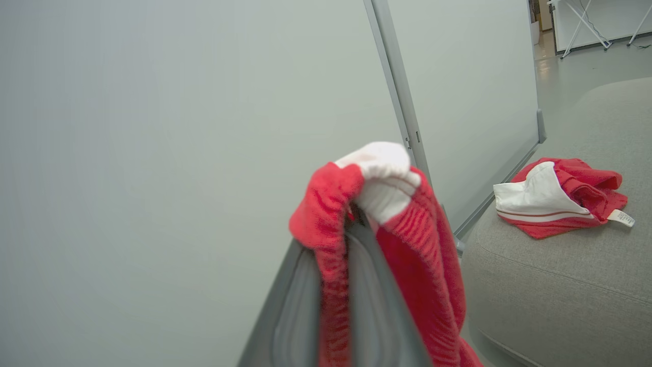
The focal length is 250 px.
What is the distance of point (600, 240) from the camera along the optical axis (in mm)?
370

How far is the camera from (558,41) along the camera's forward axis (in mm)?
2923

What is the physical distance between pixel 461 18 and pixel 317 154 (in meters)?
0.72

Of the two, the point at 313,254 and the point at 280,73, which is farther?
the point at 280,73

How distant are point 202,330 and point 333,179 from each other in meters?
0.53

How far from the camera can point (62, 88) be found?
12.23 inches

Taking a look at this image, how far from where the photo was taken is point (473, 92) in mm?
889

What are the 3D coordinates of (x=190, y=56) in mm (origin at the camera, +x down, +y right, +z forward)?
(-191, -220, 394)

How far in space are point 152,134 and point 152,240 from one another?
17.2 cm

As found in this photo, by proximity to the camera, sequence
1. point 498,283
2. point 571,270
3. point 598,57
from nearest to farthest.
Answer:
point 571,270 → point 498,283 → point 598,57

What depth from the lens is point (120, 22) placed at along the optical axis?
33.8cm

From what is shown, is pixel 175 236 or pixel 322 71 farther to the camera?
pixel 322 71

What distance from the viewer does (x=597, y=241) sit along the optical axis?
0.37 metres

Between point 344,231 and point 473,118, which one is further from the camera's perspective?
point 473,118

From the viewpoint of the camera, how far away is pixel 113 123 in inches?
13.69

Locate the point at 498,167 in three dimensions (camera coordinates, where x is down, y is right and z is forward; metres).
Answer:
(-0.030, 0.743, 1.052)

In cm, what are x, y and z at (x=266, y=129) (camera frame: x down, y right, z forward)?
(-9.0, -11.8, 48.7)

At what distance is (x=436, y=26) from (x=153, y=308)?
0.98m

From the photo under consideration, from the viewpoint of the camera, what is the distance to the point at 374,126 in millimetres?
654

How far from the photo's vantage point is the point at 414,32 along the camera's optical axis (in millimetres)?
697

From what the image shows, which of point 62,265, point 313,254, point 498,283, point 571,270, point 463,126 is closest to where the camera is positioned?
point 313,254

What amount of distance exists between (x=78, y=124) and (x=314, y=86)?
1.314 ft

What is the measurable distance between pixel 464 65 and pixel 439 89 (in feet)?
0.54
